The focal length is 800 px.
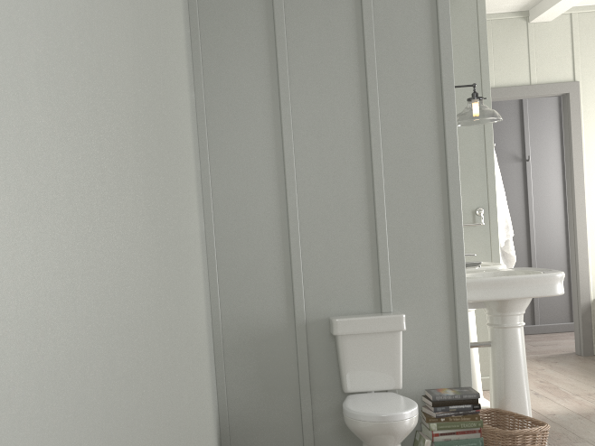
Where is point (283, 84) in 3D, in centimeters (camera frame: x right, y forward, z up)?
(-7, 372, 63)

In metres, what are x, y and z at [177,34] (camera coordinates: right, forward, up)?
(-0.36, 2.40, 0.56)

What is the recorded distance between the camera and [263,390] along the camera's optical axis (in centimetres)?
370

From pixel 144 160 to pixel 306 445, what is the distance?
113 inches

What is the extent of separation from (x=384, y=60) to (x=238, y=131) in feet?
2.42

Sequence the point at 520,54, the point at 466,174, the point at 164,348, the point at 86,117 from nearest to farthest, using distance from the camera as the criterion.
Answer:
the point at 86,117
the point at 164,348
the point at 466,174
the point at 520,54

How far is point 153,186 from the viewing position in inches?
47.2

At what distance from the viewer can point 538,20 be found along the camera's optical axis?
21.8ft

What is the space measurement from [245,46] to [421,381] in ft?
5.74

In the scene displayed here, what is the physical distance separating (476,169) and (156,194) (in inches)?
181

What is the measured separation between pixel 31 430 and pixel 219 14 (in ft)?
11.4

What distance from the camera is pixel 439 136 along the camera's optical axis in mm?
3785

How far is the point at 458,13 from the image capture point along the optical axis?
18.4 feet

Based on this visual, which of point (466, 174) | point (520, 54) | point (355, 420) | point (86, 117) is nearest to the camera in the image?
point (86, 117)

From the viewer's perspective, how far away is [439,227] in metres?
3.78

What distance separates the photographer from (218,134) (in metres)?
3.70

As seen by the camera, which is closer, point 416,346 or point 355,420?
point 355,420

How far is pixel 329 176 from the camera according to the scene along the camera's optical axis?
374 centimetres

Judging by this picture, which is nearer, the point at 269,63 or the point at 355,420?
the point at 355,420

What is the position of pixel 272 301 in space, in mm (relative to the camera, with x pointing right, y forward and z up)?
(-116, 3712, -368)

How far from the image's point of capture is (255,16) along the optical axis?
3.72 meters

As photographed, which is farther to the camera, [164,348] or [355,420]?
[355,420]

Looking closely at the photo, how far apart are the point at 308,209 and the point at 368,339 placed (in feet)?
2.15
